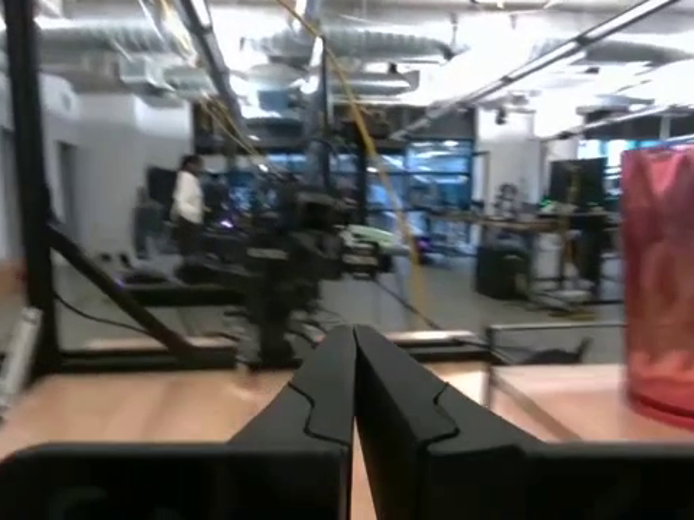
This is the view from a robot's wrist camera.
The camera's distance to the spot at (593, 139) comes out to eighteen feet.
The depth at the spot at (427, 250) is nineteen feet.
Straight-line distance, the spot at (427, 250) to the spot at (127, 28): thirteen feet.
The nearer to the camera, of the spot at (268, 223) and the spot at (127, 28), is the spot at (268, 223).
The distance from the camera to the spot at (428, 217) is nineteen feet.
The camera's distance to the spot at (515, 275) comes out to sixteen feet.
A straight line from the spot at (428, 217) to the spot at (593, 139) would be seven feet long.
Taking depth into account, the spot at (662, 163) and the spot at (515, 275) are sixteen feet apart.
